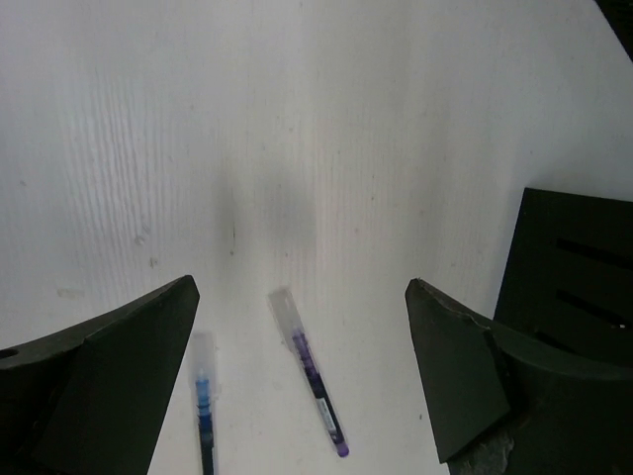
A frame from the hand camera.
- If we want the purple pen at pixel (316, 382) and the blue pen at pixel (205, 411) less likely to touch, which way should the blue pen at pixel (205, 411) be nudged sideways in the picture, left or right?
- left
- From the camera's view, to catch the blue pen at pixel (205, 411) before it topples sideways into the purple pen at pixel (316, 382), put the support on its right or left side?
- right
